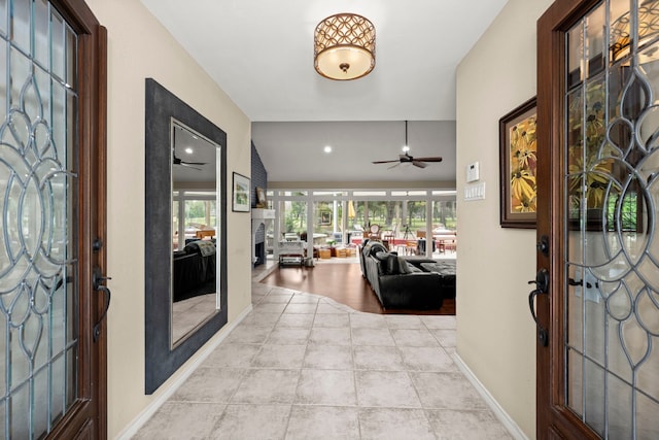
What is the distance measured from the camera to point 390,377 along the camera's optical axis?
2.31 m

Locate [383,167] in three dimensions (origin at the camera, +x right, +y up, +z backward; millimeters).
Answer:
(1514, 1471, -8430)

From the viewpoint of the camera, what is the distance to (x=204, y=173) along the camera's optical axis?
2.63 meters

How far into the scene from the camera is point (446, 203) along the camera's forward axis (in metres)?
9.05

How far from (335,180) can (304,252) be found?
2.36 metres

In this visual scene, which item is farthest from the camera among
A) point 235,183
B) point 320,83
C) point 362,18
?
point 235,183

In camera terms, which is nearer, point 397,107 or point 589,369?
point 589,369

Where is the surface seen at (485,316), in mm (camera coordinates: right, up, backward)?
(1041, -646, -2008)

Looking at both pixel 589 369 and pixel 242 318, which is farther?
pixel 242 318

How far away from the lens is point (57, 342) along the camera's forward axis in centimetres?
114

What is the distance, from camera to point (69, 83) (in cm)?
117

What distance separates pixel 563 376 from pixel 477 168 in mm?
1358

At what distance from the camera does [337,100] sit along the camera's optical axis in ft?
10.3

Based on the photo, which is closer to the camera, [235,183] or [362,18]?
[362,18]

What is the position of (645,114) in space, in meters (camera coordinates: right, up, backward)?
(0.92, 0.31, -0.88)

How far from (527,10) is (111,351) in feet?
9.11

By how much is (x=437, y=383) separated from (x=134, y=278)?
7.11 feet

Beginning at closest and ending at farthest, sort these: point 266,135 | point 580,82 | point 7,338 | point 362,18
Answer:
1. point 7,338
2. point 580,82
3. point 362,18
4. point 266,135

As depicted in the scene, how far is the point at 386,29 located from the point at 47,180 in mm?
2016

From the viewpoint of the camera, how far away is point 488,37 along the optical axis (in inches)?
77.0

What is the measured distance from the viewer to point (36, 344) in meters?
1.05

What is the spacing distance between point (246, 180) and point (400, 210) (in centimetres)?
631

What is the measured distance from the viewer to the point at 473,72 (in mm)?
2180
